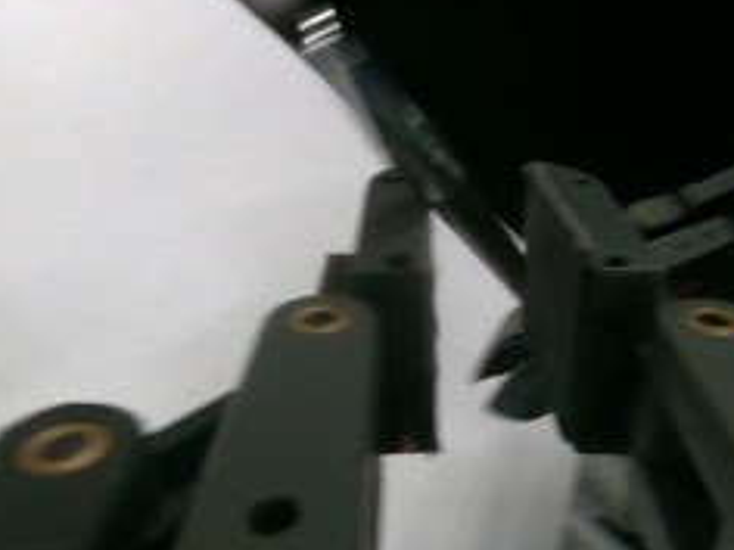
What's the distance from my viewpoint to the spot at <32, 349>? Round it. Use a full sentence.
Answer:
The depth of the spot at <32, 349> is 10 inches.
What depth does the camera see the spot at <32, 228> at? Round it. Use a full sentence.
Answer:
Measured from the camera, the spot at <32, 228> is 11 inches away.
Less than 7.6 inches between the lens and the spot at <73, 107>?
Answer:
No.
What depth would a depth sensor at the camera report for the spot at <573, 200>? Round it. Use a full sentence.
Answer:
From the lens, the spot at <573, 200> is about 4 inches away.
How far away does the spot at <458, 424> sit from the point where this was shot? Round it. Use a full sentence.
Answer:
The distance between the lens and the spot at <458, 424> is 14 inches.
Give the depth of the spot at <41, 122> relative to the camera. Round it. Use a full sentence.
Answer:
In this image, the depth of the spot at <41, 122> is roughly 13 inches.
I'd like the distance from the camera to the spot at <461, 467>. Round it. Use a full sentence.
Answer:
The camera's distance to the spot at <461, 467> comes out to 13 inches.
